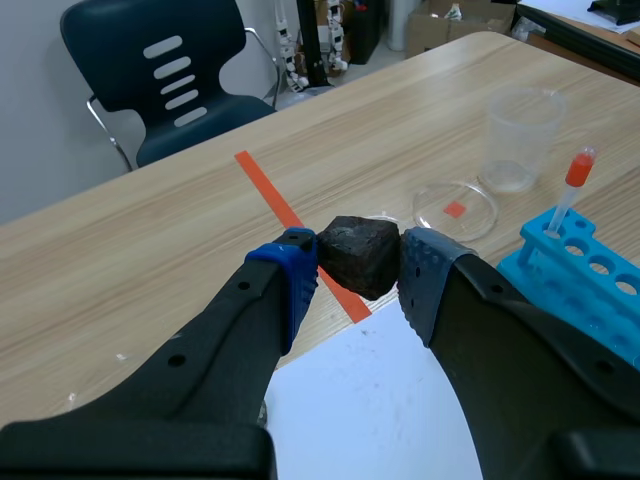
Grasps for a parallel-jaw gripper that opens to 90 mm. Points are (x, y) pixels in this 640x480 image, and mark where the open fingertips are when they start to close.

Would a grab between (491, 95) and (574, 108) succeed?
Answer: No

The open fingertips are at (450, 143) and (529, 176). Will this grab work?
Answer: No

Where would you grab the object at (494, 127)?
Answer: [[476, 123], [564, 137]]

